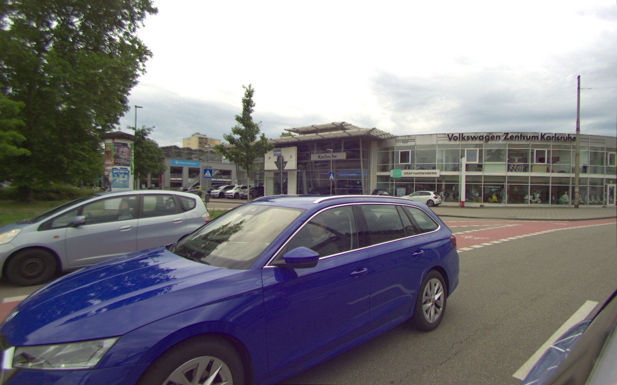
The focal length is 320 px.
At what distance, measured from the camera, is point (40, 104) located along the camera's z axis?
2161cm

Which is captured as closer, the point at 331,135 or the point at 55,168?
the point at 55,168

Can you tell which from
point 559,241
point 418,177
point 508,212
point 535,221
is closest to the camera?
point 559,241

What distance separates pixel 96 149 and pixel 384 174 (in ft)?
91.6

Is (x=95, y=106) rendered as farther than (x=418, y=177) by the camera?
No

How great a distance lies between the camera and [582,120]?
30.6m

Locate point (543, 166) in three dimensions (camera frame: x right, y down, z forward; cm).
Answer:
(2369, -210, 3159)

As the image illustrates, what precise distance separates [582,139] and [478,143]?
9004mm

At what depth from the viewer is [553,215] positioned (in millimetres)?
22307

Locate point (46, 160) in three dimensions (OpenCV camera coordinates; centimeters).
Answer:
(-1738, -186, 2153)

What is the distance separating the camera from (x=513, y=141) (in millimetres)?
31470

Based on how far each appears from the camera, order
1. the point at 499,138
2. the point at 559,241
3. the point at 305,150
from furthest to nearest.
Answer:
1. the point at 305,150
2. the point at 499,138
3. the point at 559,241

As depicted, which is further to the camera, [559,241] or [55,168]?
[55,168]

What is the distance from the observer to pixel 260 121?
55.4ft

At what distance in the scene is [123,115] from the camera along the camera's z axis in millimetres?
26661

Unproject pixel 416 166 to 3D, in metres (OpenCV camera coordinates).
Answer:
(12.24, -2.34, 34.89)

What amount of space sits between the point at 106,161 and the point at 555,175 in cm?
3909

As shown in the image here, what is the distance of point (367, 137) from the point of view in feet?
114

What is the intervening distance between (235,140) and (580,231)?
15875mm

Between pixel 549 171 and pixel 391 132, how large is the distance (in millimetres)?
15676

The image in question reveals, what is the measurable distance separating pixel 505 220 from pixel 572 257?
38.2ft

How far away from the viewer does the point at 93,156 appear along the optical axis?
992 inches

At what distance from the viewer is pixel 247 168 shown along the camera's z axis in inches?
663
